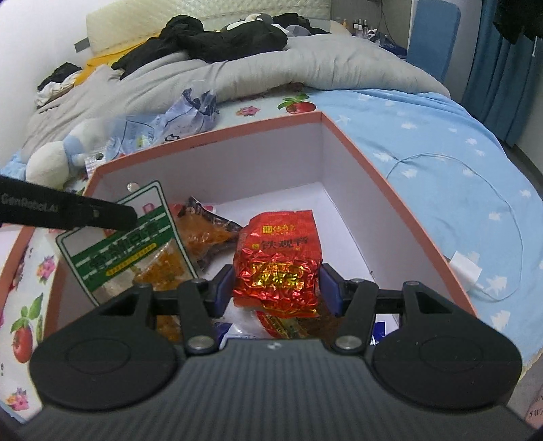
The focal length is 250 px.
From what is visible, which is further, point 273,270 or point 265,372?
point 273,270

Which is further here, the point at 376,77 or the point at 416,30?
the point at 416,30

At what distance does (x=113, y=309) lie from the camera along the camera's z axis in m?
0.07

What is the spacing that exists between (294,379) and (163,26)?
6.484ft

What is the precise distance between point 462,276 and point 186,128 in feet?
1.65

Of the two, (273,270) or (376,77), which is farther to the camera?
(376,77)

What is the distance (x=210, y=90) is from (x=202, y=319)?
55.0 centimetres

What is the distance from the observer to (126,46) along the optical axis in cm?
128.8

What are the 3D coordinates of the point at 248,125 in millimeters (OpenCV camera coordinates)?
(-33, -103, 291)

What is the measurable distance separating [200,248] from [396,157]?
0.35m

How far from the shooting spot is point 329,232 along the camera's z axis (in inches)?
12.27

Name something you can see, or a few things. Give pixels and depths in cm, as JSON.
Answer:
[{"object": "red foil tea packet", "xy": [278, 261], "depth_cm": 14.9}, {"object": "pink box", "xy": [399, 207], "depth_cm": 18.3}, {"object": "green-labelled snack pouch", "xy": [126, 251], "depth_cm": 17.0}]

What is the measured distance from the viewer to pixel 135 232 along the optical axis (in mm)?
175

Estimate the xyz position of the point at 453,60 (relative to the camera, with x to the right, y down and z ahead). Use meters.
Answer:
(1.339, -1.139, 1.290)

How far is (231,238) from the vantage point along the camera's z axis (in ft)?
0.96

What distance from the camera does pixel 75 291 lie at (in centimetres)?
17.4

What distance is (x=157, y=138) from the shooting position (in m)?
0.45

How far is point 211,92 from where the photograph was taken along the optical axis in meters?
0.50
